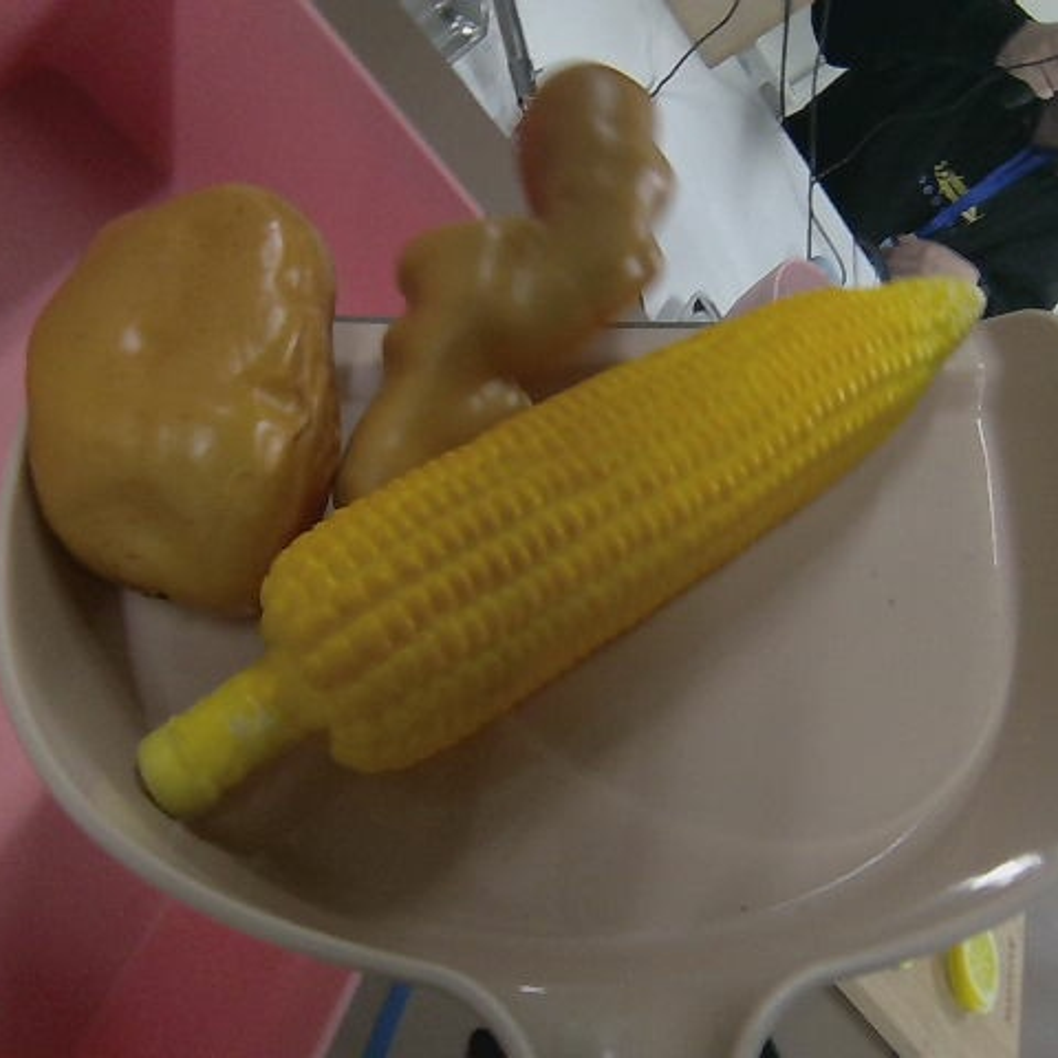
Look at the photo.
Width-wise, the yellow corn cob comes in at 0.042 meters.
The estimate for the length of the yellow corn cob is 0.184 meters.
